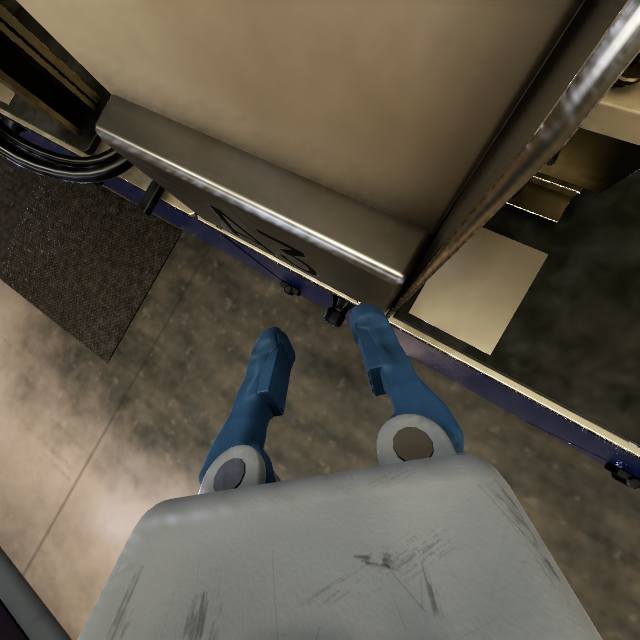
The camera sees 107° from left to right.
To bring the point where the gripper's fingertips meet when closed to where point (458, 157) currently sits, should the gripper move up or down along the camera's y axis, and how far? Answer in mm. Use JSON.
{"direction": "up", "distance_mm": 86}

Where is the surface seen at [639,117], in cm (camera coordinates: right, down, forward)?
(26.6, -16.9, 19.7)

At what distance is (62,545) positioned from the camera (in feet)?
4.67

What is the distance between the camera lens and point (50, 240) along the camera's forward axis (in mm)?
1668

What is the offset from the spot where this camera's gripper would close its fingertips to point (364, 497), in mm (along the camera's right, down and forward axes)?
(7, 22, -83)

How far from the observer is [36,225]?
170.6cm

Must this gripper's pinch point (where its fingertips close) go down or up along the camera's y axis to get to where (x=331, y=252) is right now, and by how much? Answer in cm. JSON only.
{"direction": "up", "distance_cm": 6.6}

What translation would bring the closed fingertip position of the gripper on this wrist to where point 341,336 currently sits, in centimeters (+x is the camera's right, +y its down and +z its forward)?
(11.3, 7.9, 112.1)

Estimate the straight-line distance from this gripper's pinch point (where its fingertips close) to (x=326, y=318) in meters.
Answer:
0.34

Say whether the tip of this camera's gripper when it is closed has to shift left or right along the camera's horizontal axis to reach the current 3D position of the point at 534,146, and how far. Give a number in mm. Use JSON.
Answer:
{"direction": "right", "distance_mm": 43}

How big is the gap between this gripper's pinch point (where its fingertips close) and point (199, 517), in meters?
0.09

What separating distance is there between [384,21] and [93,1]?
19.8cm

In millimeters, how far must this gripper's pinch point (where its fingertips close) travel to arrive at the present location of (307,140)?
135

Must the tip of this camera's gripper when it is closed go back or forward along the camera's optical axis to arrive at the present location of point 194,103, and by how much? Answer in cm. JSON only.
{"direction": "forward", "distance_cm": 6.8}

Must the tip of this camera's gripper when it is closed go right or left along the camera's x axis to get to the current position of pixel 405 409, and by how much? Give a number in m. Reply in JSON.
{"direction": "right", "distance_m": 0.024}

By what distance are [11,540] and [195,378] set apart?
1.62 m

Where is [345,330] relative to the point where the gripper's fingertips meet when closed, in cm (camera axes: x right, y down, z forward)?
(13.4, 4.8, 112.0)

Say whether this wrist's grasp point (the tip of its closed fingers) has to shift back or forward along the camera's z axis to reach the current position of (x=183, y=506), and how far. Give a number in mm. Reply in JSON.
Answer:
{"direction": "back", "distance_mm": 75}

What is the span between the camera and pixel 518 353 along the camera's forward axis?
320mm

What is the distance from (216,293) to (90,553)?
169.1 cm
